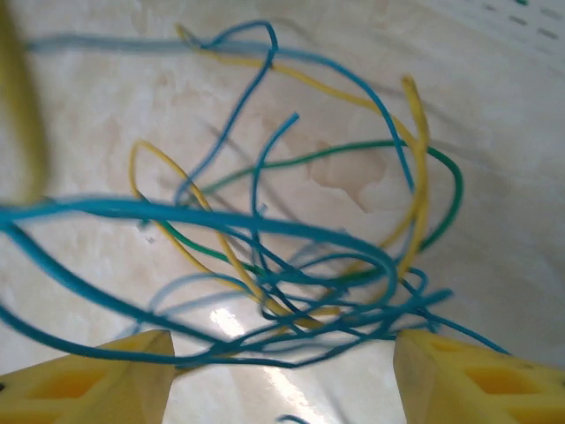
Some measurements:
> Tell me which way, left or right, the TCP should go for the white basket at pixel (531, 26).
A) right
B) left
A) right
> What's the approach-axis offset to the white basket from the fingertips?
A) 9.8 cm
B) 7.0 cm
A) 9.8 cm
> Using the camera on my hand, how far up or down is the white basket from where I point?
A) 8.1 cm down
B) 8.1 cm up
B) 8.1 cm up
